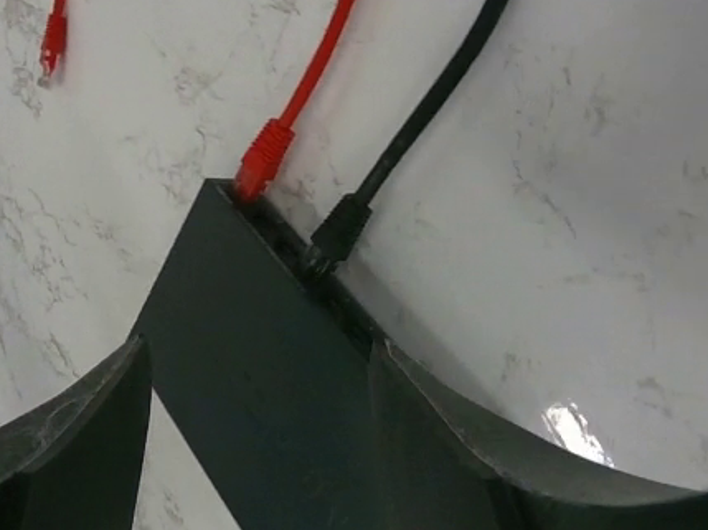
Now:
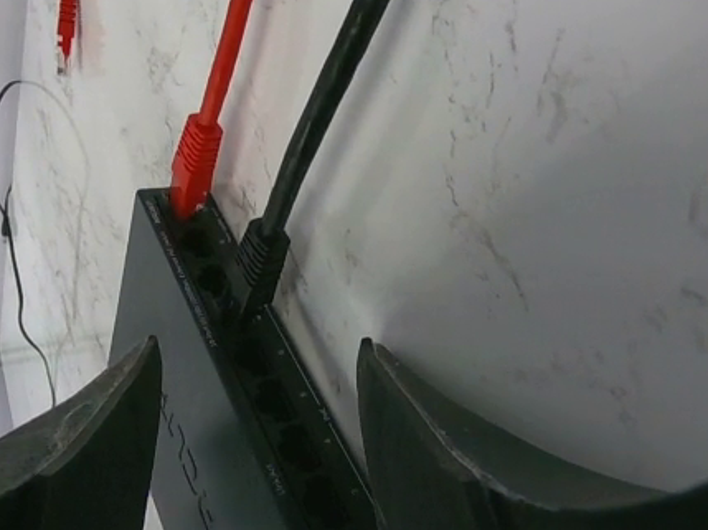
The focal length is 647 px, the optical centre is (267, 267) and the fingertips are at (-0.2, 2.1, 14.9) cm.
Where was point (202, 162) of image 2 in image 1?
[276, 156]
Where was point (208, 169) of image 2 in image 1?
[277, 162]
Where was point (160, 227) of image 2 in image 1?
[234, 206]
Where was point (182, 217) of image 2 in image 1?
[250, 200]
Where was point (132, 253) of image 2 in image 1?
[192, 230]
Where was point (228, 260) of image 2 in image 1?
[289, 233]
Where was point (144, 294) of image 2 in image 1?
[202, 265]
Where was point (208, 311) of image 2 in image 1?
[292, 268]
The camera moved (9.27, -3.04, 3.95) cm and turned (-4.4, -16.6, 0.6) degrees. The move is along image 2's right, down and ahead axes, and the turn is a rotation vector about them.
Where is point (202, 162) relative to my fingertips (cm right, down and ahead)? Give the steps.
Match in image 1: (276, 156)
Lens distortion: small
Without the rotation = (276, 156) rotated by (4.4, 16.6, -0.6) degrees = (470, 96)
Disparity in x = 470 - 202 = 268 px
Pixels from centre = 470 - 267 = 203 px
Depth = (focal length · move right - pixels from centre · move ahead) / disparity = (647 · 9.27 - 203 · 3.95) / 268 = (5997.69 - 801.85) / 268 = 5195.84 / 268 = 19.4 cm
Right of the camera = (x - centre x) · depth / focal length = (202 - 267) · 19.4 / 647 = -1.9 cm
Down from the camera = (y - centre y) · depth / focal length = (162 - 267) · 19.4 / 647 = -3.1 cm
From the fingertips = (right, down, depth) - fingertips = (-1.9, -3.1, 19.4) - (-0.2, 2.1, 14.9) = (-1.7, -5.2, 4.5) cm
Would closing now pinch that exact spot? no
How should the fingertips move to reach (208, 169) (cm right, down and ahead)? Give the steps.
Match in image 1: (277, 162)
Lens distortion: small
Without the rotation = (277, 162) rotated by (4.4, 16.6, -0.6) degrees = (471, 102)
Disparity in x = 471 - 208 = 263 px
Pixels from centre = 471 - 267 = 204 px
Depth = (focal length · move right - pixels from centre · move ahead) / disparity = (647 · 9.27 - 204 · 3.95) / 263 = (5997.69 - 805.8) / 263 = 5191.89 / 263 = 19.7 cm
Right of the camera = (x - centre x) · depth / focal length = (208 - 267) · 19.7 / 647 = -1.8 cm
Down from the camera = (y - centre y) · depth / focal length = (169 - 267) · 19.7 / 647 = -3.0 cm
From the fingertips = (right, down, depth) - fingertips = (-1.8, -3.0, 19.7) - (-0.2, 2.1, 14.9) = (-1.6, -5.1, 4.8) cm
Would closing now pinch that exact spot? no
